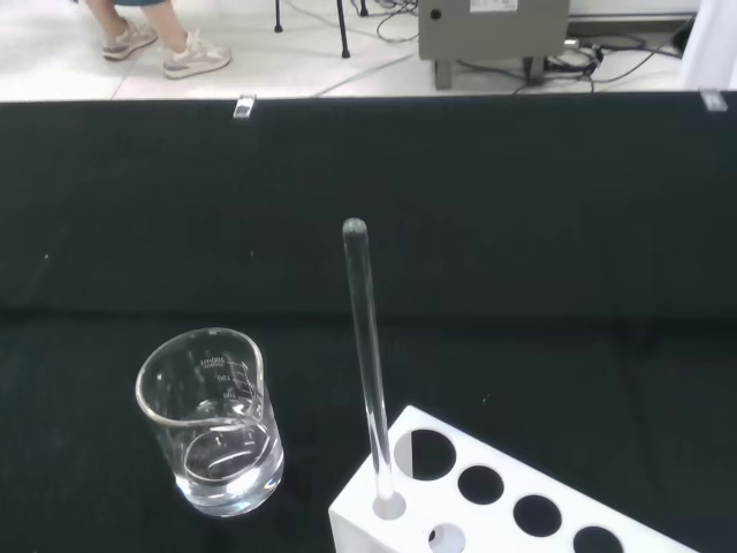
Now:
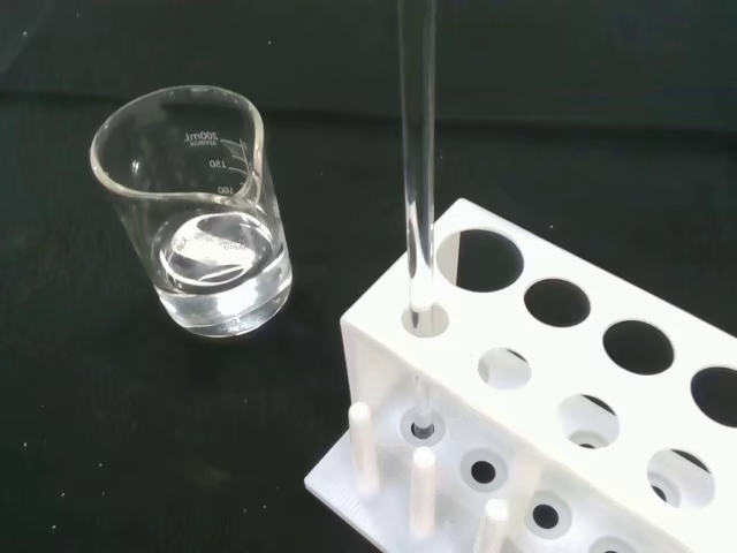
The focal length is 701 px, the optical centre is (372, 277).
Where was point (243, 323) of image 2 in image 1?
[248, 503]
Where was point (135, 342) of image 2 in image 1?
[160, 526]
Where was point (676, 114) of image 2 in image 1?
[574, 300]
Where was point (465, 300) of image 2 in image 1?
[417, 488]
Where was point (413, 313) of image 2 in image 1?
[380, 501]
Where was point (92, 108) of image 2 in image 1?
[110, 321]
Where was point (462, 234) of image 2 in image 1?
[412, 433]
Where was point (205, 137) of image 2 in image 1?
[215, 361]
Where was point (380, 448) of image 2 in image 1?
out of view
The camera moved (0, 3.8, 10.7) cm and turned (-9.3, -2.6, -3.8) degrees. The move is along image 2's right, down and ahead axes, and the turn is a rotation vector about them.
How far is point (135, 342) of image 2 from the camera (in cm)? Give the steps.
In image 1: (160, 526)
Lens distortion: small
Corrected for the turn = (160, 526) rotated by (9.3, 2.6, 3.8) degrees = (191, 389)
Parallax in x = 191 − 135 = 56 px
Pixels from centre = 191 − 372 = -181 px
Depth = (focal length × move right − pixels from centre × move ahead) / parallax = (701 × 0 − (-181) × 10.7) / 56 = (0 − (-1936.7)) / 56 = 1936.7 / 56 = 34.6 cm
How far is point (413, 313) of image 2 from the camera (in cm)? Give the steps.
In image 1: (380, 501)
Lens distortion: small
Corrected for the turn = (380, 501) rotated by (9.3, 2.6, 3.8) degrees = (400, 382)
Parallax in y = 382 − 313 = 69 px
Pixels from centre = 382 − 277 = 105 px
Depth = (focal length × move down − pixels from centre × move ahead) / parallax = (701 × 3.8 − 105 × 10.7) / 69 = (2663.8 − 1123.5) / 69 = 1540.3 / 69 = 22.3 cm
